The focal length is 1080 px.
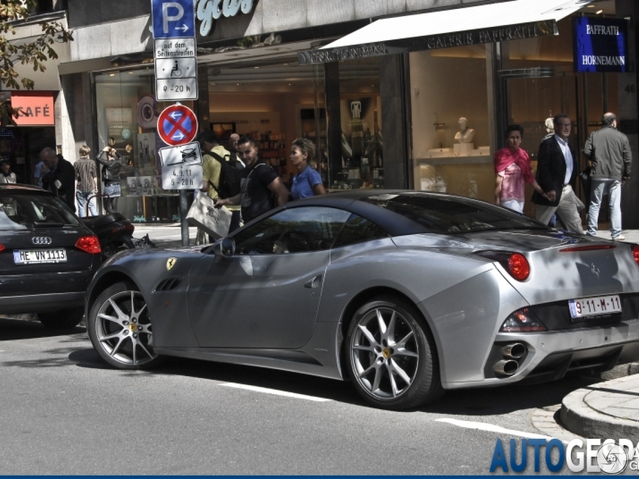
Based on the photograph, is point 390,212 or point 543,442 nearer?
point 543,442

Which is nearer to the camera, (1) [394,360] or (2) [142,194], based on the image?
(1) [394,360]

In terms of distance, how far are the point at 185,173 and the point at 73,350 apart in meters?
2.67

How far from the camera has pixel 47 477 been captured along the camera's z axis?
5.63 metres

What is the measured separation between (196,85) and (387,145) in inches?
342

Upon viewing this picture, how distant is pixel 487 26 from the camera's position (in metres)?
15.3

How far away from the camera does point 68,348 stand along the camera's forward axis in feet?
34.4

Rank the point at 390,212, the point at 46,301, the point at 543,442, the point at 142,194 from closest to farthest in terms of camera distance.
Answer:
the point at 543,442, the point at 390,212, the point at 46,301, the point at 142,194

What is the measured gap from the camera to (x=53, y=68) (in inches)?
1095

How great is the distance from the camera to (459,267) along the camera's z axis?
6.66 m

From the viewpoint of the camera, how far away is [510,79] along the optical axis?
18.9 meters

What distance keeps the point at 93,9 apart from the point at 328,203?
66.9 feet

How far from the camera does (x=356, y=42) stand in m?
17.3

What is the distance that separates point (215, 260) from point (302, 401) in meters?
1.37

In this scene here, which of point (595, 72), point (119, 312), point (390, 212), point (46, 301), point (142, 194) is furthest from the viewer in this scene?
point (142, 194)

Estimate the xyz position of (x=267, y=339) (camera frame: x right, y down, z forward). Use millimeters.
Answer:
(-373, 712, 7746)

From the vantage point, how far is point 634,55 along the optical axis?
17.6 m

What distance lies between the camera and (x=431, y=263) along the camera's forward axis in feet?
22.2

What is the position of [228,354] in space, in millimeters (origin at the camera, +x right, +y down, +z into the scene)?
(-679, 857, 8063)

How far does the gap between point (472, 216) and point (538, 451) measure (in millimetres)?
2200

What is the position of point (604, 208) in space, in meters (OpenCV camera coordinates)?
(5.17, -0.56, 19.67)

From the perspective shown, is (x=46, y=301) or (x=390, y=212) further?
(x=46, y=301)

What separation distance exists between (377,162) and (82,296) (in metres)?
10.5
